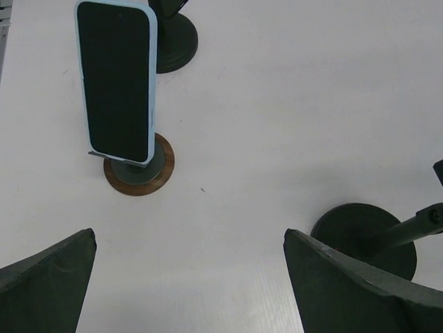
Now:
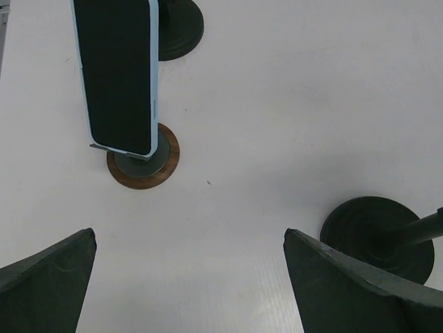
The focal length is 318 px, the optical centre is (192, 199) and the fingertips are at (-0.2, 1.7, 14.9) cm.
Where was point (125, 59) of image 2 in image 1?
[125, 71]
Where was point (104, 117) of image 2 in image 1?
[103, 125]
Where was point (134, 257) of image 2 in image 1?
[130, 262]
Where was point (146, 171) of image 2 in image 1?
[142, 178]
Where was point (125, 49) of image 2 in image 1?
[125, 62]
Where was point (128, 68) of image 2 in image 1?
[128, 79]
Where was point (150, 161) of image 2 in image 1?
[147, 168]
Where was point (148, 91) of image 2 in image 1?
[146, 102]
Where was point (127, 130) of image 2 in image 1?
[125, 138]
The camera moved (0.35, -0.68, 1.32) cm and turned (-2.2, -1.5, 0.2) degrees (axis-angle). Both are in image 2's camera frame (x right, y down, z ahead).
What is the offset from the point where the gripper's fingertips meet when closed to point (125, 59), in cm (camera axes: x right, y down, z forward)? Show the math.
Same point in image 1: (125, 71)
Lens distortion: small
Corrected for the turn = (125, 71) rotated by (2.2, 1.5, -0.2) degrees = (132, 58)
Parallax in x = 132 - 125 = 7 px, too small to triangulate
Depth ~ 26.9 cm
Right of the camera = (x - centre x) * depth / focal length = (125 - 192) * 26.9 / 318 = -5.7 cm
Down from the camera = (y - centre y) * depth / focal length = (59 - 199) * 26.9 / 318 = -11.8 cm
From the fingertips = (right, down, depth) - fingertips = (-5.7, -11.8, 26.9) - (-0.2, 1.7, 14.9) = (-5.5, -13.5, 12.0) cm
Would the fingertips close on that exact spot? no
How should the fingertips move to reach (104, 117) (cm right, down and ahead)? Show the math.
Same point in image 1: (103, 125)
Lens distortion: small
Corrected for the turn = (103, 125) rotated by (2.2, 1.5, -0.2) degrees = (111, 113)
Parallax in x = 111 - 104 = 7 px, too small to triangulate
Depth ~ 31.2 cm
Right of the camera = (x - centre x) * depth / focal length = (104 - 192) * 31.2 / 318 = -8.6 cm
Down from the camera = (y - centre y) * depth / focal length = (117 - 199) * 31.2 / 318 = -8.0 cm
From the fingertips = (right, down, depth) - fingertips = (-8.6, -8.0, 31.2) - (-0.2, 1.7, 14.9) = (-8.4, -9.7, 16.3) cm
Would the fingertips close on that exact spot? no
